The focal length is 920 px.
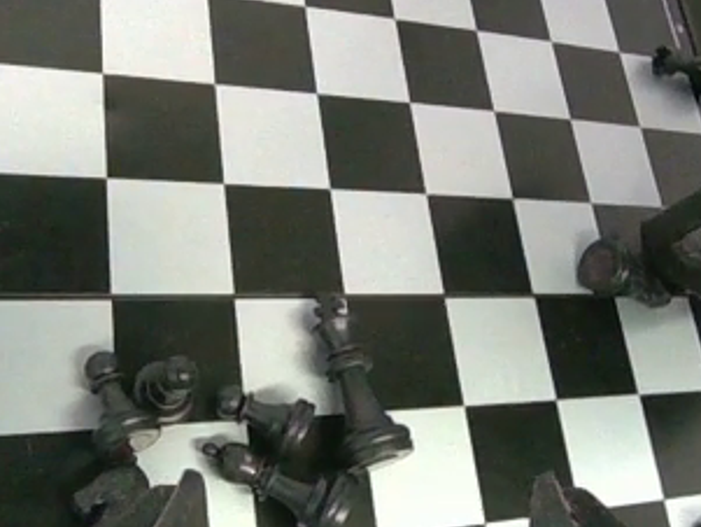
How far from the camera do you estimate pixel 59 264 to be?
0.224m

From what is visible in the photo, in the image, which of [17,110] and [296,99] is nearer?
[17,110]

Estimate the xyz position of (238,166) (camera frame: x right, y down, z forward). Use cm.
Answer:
(-3.1, -2.7, 25.4)

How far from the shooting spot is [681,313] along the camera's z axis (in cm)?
30.1

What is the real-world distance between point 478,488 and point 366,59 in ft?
0.437

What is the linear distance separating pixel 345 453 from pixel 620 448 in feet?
0.311

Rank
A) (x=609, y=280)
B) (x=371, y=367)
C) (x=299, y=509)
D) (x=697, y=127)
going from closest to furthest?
(x=299, y=509) < (x=371, y=367) < (x=609, y=280) < (x=697, y=127)

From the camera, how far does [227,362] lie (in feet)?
0.763

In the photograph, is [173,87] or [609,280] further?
[609,280]

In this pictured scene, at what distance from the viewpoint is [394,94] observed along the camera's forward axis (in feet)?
0.935

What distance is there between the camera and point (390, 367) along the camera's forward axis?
0.250 metres

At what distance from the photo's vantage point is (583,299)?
0.937ft

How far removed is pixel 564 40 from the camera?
1.068 feet

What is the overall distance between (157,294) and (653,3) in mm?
236

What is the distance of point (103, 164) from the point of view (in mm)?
238

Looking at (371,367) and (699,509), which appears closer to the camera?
(371,367)

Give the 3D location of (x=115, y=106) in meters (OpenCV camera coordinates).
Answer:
(-0.063, -0.043, 0.246)

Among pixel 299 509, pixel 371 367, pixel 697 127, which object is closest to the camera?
pixel 299 509

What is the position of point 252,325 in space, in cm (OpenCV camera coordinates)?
(-2.5, 1.6, 23.9)

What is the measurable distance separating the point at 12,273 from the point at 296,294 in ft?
0.236

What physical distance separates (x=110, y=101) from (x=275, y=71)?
2.01 inches

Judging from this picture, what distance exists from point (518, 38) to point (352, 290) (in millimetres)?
121

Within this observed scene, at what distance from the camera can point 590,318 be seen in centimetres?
28.4
